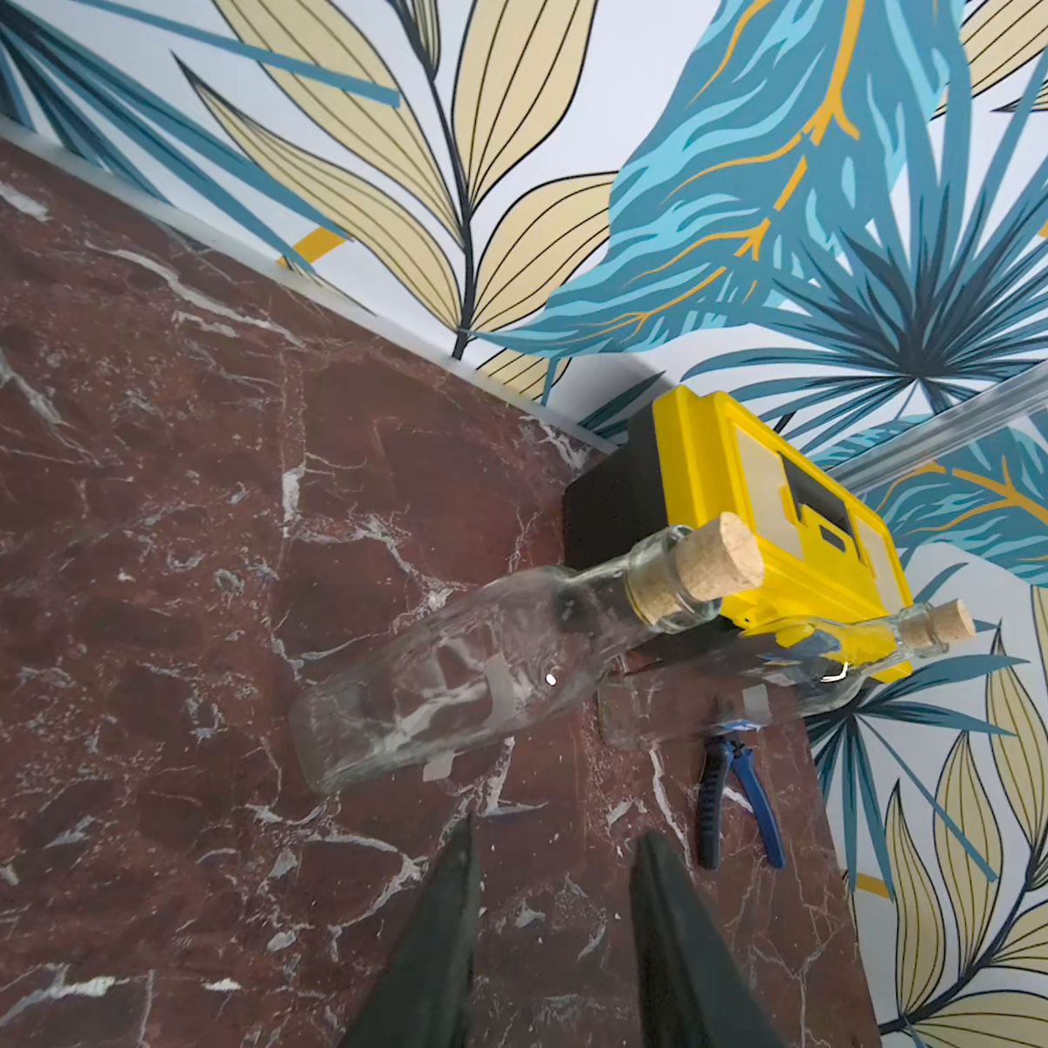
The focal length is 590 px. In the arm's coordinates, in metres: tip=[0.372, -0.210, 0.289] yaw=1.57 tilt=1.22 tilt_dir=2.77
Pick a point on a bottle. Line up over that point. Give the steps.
Bottle: pixel (508, 657)
Spot straight below the gripper: (119, 913)
Offset right in the picture: about 0.055 m
Offset up in the picture: about 0.070 m
Picture right, in the arm's axes = (cos(yaw), sin(yaw)) = (cos(1.57), sin(1.57)) = (0.001, 1.000)
Picture up, in the arm's axes = (-sin(yaw), cos(yaw)) = (-1.000, 0.001)
Move = offset right * picture right + offset up * picture up = 0.055 * (0.001, 1.000) + 0.070 * (-1.000, 0.001) = (-0.070, 0.055) m
Goal = tip + move = (0.372, -0.210) + (-0.070, 0.055) = (0.302, -0.155) m
Length of the move = sqrt((-0.070)^2 + 0.055^2) = 0.089 m
Lined up to begin with (within 0.02 m)? 0.089 >= 0.02, so no
